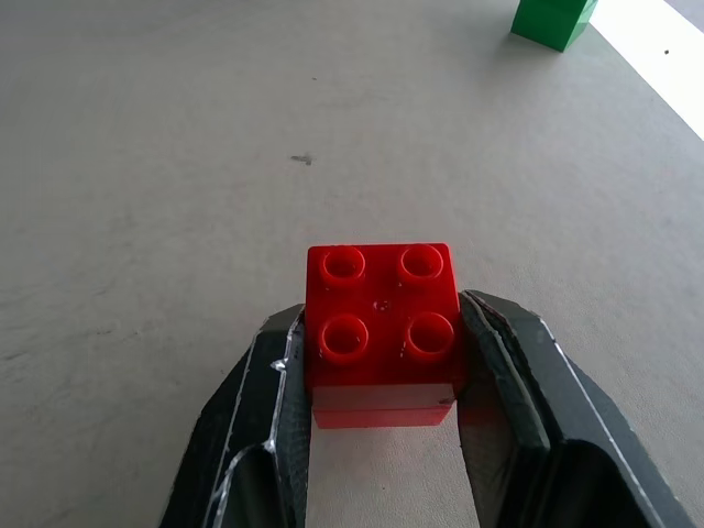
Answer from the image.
Q: Please identify which of pixel (260, 383) and pixel (663, 358) is nearest the camera. Reply in plain English.
A: Checking pixel (260, 383) against pixel (663, 358), the one with less depth is pixel (260, 383).
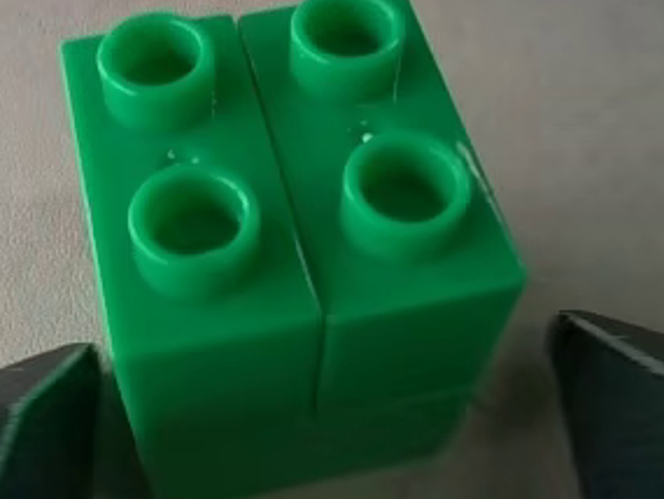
Q: Please identify which of pixel (164, 381) and pixel (352, 465) is nearest the camera. Reply in plain English.
A: Checking pixel (164, 381) against pixel (352, 465), the one with less depth is pixel (164, 381).
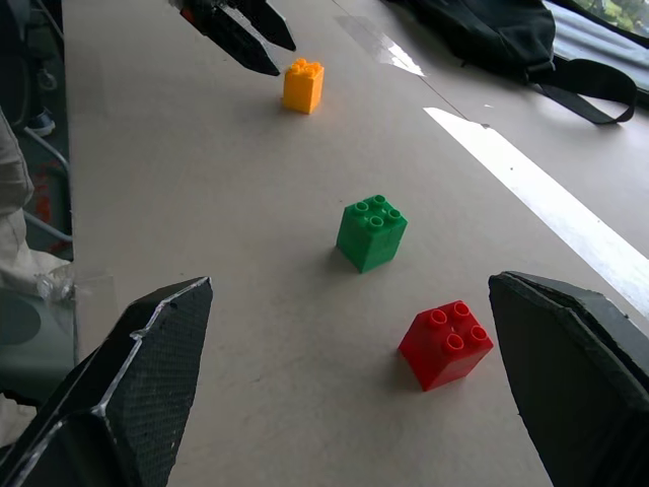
Q: Please identify which of pixel (301, 405) and pixel (186, 398) is nearest the camera. Reply in plain English.
A: Checking pixel (301, 405) against pixel (186, 398), the one with less depth is pixel (186, 398).
